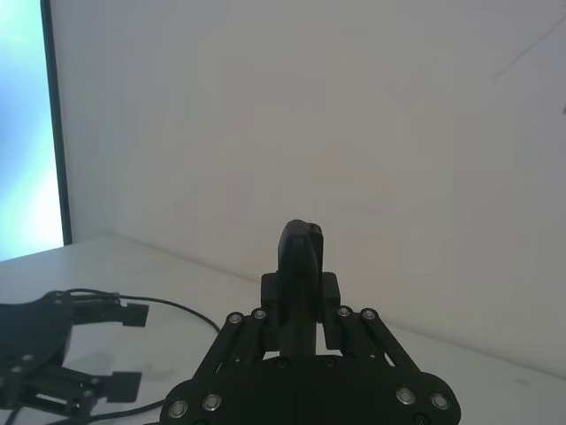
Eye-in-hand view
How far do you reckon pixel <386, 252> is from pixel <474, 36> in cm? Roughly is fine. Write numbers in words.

thirty-two centimetres

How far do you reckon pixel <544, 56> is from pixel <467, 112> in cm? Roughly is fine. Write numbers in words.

ten centimetres

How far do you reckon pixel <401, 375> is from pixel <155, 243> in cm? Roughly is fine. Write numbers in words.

eighty-one centimetres

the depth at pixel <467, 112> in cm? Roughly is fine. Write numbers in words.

forty-five centimetres

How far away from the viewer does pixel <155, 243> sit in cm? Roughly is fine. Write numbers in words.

eighty-four centimetres

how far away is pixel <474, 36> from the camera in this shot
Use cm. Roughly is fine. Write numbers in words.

forty-three centimetres

